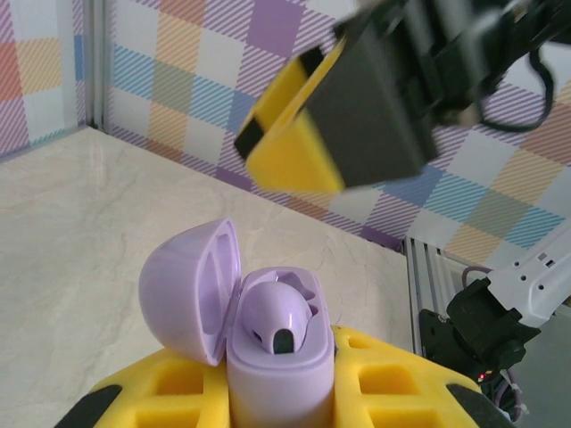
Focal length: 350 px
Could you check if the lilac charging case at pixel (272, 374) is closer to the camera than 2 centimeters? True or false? false
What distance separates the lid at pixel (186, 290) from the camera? 6 centimeters
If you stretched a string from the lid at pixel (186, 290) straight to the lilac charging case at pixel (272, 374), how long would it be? 2 centimeters
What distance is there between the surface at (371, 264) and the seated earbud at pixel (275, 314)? 61 centimeters
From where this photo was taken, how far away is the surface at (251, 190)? 80 centimeters
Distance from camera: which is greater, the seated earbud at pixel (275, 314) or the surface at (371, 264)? the surface at (371, 264)
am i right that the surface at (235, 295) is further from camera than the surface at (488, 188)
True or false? false
